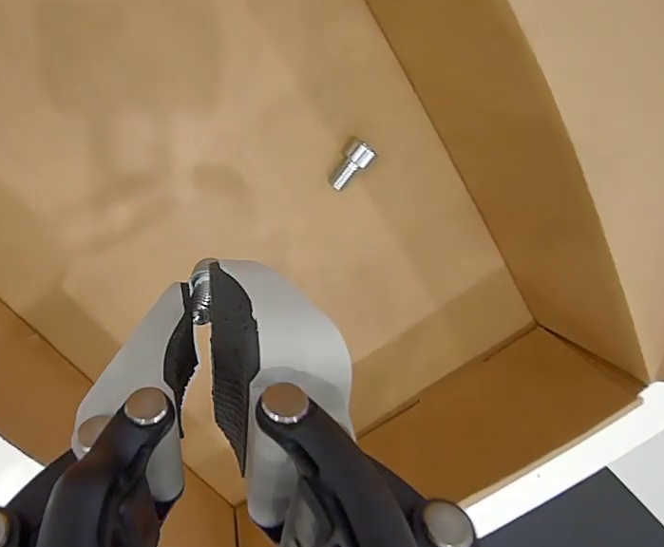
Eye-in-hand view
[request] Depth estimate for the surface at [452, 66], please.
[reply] I'd say 17.1 cm.
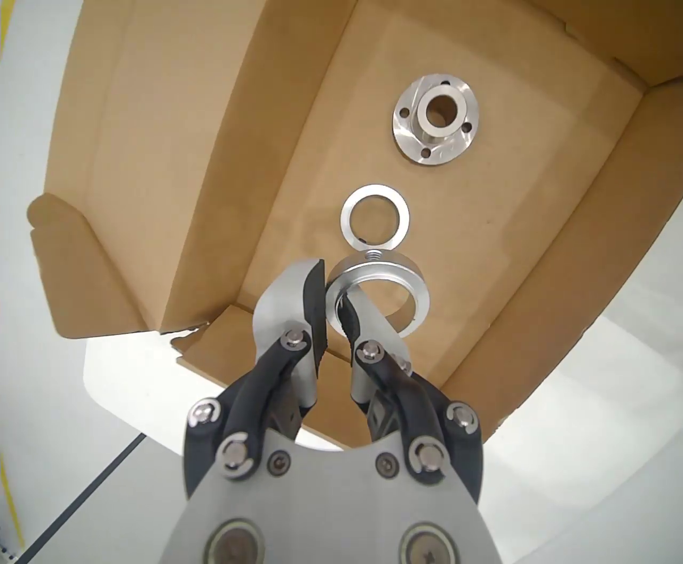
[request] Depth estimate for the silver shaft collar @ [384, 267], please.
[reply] I'd say 10.9 cm.
